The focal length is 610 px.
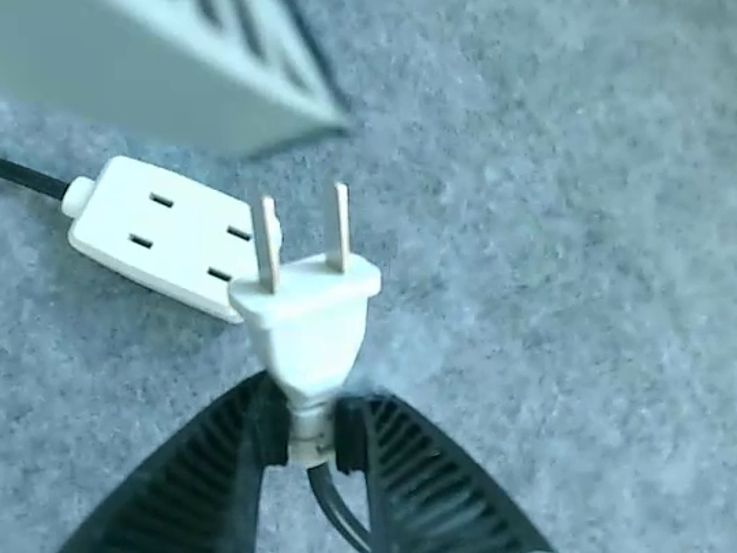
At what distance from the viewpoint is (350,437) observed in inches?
4.47

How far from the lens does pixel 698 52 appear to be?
21.9 cm

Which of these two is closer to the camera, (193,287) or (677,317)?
(193,287)

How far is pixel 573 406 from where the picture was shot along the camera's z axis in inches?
7.34

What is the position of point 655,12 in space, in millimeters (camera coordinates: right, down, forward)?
(100, -92, 218)

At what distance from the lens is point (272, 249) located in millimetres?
97

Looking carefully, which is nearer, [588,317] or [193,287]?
[193,287]

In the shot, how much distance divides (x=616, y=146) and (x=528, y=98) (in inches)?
1.31

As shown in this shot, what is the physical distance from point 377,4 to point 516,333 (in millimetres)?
113

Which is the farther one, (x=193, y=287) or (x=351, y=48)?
(x=351, y=48)

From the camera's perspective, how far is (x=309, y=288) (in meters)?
0.097

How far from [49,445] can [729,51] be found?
25.2 centimetres

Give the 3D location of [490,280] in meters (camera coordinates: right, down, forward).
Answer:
(0.037, 0.001, 0.188)

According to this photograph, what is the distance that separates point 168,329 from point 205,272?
2.4 cm

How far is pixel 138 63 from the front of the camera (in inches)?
7.03

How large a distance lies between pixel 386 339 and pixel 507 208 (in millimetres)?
57

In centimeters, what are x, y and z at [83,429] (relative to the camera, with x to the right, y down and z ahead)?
(-7.4, 4.0, 16.1)

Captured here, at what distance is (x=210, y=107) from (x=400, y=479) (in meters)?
0.128

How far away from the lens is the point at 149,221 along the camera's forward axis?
15.7 cm

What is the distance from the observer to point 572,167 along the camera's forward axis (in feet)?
0.658

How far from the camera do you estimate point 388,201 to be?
0.610 ft
